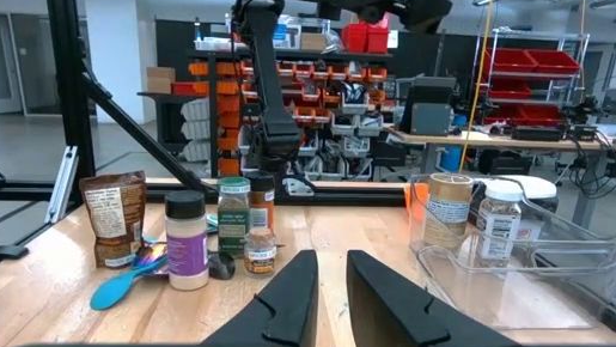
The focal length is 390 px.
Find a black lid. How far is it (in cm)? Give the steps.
Position in the image: (184, 201)
Opposite edges: (165, 205), (203, 205)
Apparent span = 203 - 165 = 38 px
True span ≈ 4.1 cm
Depth = focal length × true span / apparent span = 390 × 4.1 / 38 = 42.1 cm
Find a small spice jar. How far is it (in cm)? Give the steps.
Position in the image: (261, 238)
Opposite edges: (260, 227), (260, 274)
Apparent span = 274 - 227 = 47 px
True span ≈ 5.7 cm
Depth = focal length × true span / apparent span = 390 × 5.7 / 47 = 47.3 cm
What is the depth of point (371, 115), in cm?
230.7
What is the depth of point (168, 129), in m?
3.37
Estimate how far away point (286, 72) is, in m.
2.23
